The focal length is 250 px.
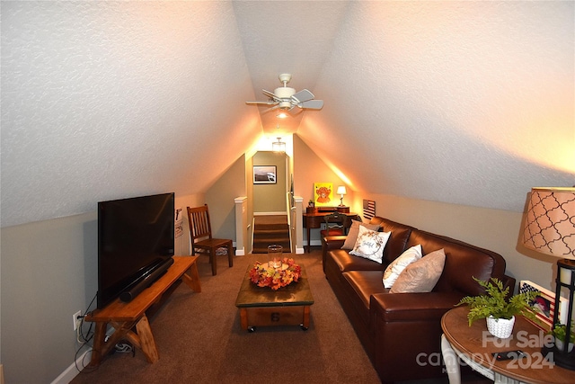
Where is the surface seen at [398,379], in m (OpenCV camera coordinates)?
(0.81, 1.36, 1.85)

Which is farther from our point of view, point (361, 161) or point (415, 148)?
point (361, 161)

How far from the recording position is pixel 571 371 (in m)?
1.15

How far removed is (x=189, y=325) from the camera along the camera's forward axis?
8.96ft

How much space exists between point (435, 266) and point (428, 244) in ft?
1.61

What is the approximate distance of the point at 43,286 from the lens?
5.84 ft

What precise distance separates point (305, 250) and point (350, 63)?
4116 mm

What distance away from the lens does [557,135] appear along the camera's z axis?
1312 millimetres

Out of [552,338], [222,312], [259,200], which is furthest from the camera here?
[259,200]

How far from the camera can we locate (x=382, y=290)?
7.81ft

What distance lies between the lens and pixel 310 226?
17.1 ft

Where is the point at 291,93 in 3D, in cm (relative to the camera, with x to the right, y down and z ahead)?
(4, -91, 235)

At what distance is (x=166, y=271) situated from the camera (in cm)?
294

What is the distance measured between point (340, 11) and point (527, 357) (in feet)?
7.25

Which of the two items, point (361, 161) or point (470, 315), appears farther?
point (361, 161)

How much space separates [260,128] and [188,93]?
111 inches

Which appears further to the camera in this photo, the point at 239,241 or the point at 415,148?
the point at 239,241

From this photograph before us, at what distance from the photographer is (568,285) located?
1.19 meters

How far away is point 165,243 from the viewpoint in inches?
122

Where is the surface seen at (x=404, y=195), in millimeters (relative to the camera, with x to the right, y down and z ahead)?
(1594, 49, 3467)

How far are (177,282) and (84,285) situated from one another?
1801 mm

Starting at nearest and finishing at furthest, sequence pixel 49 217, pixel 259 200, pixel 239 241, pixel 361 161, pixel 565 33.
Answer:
1. pixel 565 33
2. pixel 49 217
3. pixel 361 161
4. pixel 239 241
5. pixel 259 200

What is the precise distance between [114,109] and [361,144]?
2537mm
